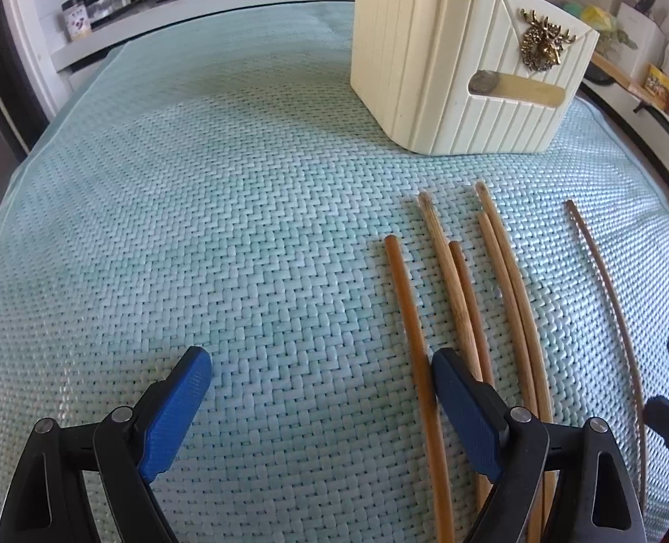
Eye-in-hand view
Which of the two, the point at (450, 439) or the point at (531, 163), is further from the camera? Answer: the point at (531, 163)
Which of the two, the point at (436, 377) or the point at (186, 119), is further from the camera? Answer: the point at (186, 119)
Which of the two, the point at (184, 114) or the point at (263, 78), is further from the camera? Answer: the point at (263, 78)
depth of the point at (505, 359)
Spell it out. Answer: twelve centimetres
how far is it the point at (505, 359) to the point at (531, 163)
Spell it out. Answer: sixteen centimetres
